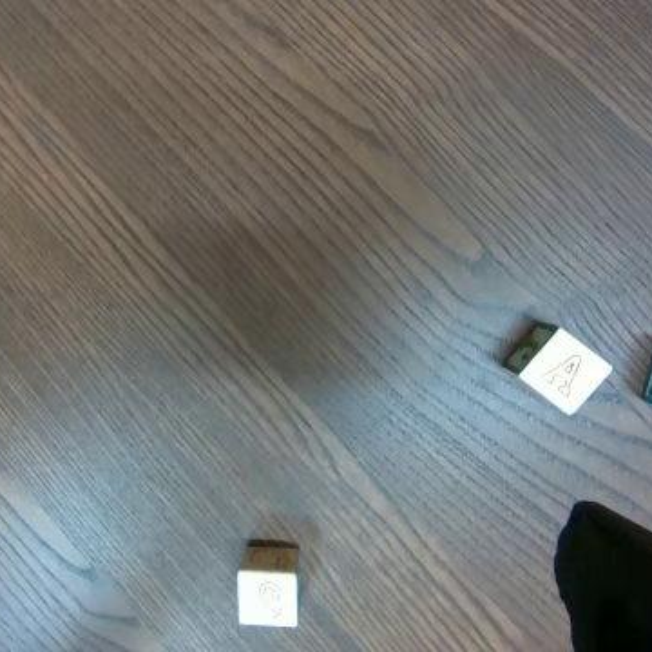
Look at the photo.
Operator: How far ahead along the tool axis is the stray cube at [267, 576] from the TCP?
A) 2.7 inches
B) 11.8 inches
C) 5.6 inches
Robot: C
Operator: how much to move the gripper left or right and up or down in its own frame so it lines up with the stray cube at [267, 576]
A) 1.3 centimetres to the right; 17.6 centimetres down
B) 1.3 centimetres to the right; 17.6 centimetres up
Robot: A
